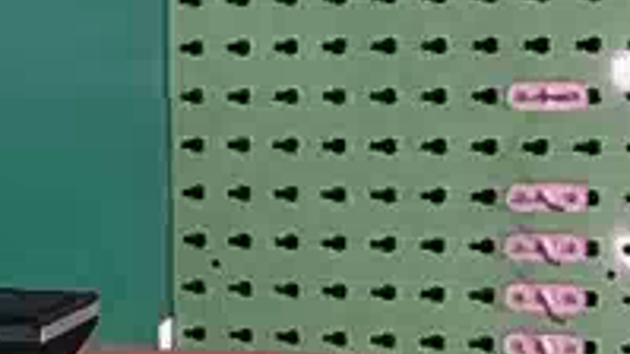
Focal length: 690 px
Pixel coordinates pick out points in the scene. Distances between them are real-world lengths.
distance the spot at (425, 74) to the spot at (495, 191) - 13.2 centimetres.
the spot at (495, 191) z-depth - 65.1 centimetres.
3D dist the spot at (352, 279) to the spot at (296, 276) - 5.8 centimetres.
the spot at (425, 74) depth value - 65.2 centimetres.
